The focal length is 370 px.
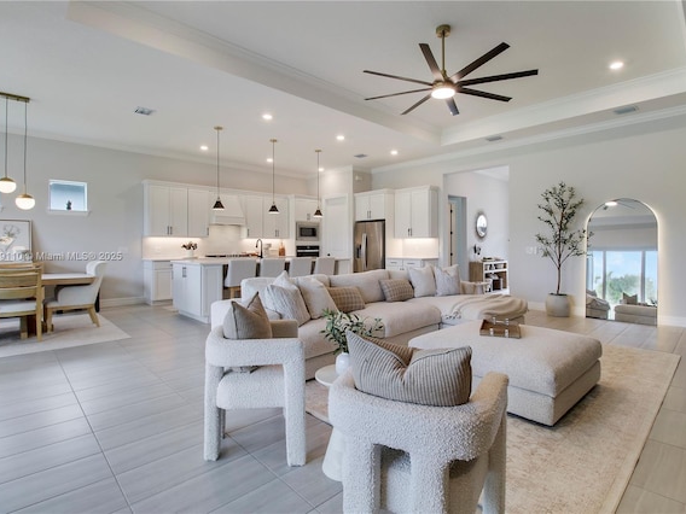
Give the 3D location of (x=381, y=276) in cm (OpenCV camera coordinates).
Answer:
(51, 26, 492)

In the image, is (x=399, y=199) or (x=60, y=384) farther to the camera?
(x=399, y=199)

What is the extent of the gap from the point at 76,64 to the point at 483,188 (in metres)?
8.97

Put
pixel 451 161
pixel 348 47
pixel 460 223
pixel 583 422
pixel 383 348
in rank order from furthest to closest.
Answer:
1. pixel 460 223
2. pixel 451 161
3. pixel 348 47
4. pixel 583 422
5. pixel 383 348

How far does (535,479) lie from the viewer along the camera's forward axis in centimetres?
188

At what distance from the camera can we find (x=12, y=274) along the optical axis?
454cm

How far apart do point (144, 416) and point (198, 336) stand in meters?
2.35

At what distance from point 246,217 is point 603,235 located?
7.04 metres

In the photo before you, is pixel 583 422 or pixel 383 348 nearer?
pixel 383 348

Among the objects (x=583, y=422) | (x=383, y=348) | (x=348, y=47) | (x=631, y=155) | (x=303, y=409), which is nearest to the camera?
(x=383, y=348)

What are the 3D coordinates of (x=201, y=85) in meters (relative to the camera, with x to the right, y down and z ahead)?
(-1.69, -2.05, 4.51)

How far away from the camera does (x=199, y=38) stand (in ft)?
13.1

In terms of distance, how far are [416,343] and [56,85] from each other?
5.23 m

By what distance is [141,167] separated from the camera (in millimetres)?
7589

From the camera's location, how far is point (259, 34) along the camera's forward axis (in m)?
3.95

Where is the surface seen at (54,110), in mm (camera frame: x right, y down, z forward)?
(-4165, -2125, 5538)

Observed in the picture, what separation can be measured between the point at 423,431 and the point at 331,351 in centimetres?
229

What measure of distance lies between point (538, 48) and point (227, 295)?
5558 millimetres

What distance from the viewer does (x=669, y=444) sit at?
2.19 metres

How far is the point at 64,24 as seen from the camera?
337 cm

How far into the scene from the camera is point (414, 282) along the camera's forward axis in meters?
5.09

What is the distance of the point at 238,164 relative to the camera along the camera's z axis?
8741 mm

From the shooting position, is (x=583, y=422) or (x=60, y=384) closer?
(x=583, y=422)
